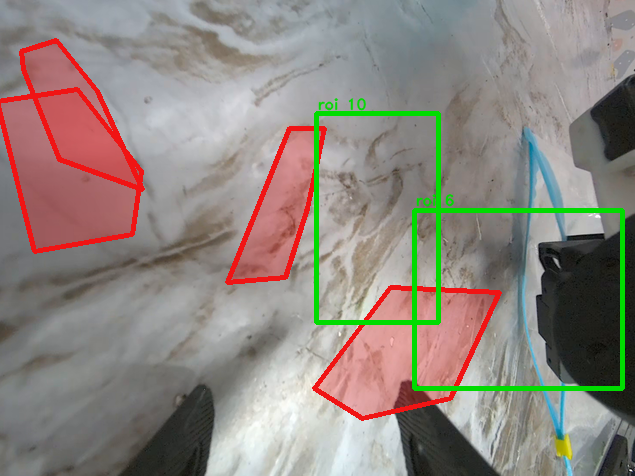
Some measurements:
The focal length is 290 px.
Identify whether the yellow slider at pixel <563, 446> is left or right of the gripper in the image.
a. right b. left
a. right
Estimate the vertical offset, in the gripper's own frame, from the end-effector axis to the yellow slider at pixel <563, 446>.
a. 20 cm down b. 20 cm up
a. 20 cm down
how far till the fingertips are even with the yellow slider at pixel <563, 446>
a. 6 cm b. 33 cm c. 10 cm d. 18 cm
c. 10 cm
